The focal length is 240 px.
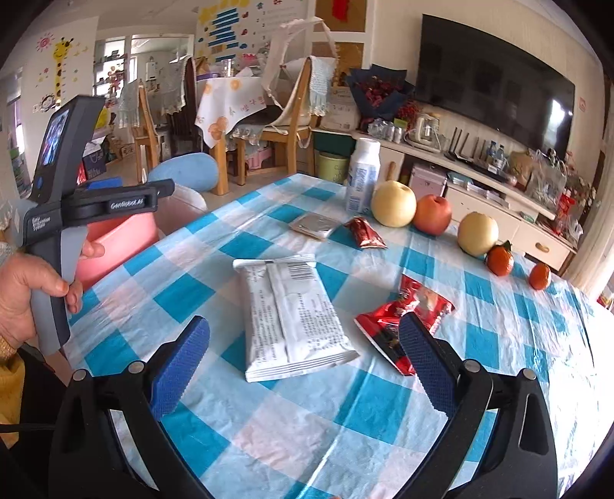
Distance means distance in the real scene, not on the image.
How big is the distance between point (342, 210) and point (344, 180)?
1.155 metres

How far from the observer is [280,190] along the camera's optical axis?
0.476m

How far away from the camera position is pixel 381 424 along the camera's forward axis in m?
0.145

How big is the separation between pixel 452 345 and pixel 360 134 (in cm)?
134.7

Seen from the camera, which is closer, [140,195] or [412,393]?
[140,195]

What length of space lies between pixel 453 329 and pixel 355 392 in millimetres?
145

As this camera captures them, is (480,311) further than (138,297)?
Yes

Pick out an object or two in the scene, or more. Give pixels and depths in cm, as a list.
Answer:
- apple (434, 214): 35.9 cm
- white bottle (363, 177): 38.2 cm

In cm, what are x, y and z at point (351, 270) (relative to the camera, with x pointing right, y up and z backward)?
(6.1, -2.6, -29.7)

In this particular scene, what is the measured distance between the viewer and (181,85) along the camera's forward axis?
0.955 meters

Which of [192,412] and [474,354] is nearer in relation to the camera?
[192,412]

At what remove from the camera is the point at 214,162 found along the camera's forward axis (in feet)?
2.334

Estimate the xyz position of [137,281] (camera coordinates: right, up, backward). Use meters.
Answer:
(-0.207, -0.039, -0.240)

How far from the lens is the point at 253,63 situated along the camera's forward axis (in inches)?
44.25

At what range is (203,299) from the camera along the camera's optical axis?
0.236m

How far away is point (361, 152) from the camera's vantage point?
365 mm

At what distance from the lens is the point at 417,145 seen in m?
1.187

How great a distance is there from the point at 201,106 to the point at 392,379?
4.677ft
